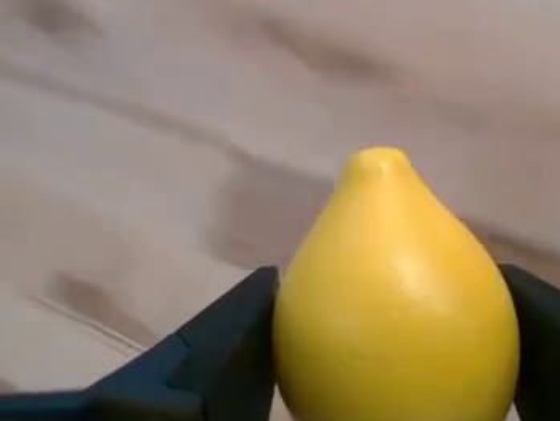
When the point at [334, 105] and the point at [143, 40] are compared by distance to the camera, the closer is the point at [334, 105].
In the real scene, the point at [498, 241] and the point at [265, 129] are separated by 9 cm, point to point.
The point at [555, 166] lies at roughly 15 cm from the camera.
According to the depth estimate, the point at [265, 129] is 19 cm from the camera.
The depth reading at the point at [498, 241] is 16 cm.
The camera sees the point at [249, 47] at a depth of 19 cm.
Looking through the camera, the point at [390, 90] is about 17 cm away.
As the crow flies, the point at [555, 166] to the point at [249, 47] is 11 cm.
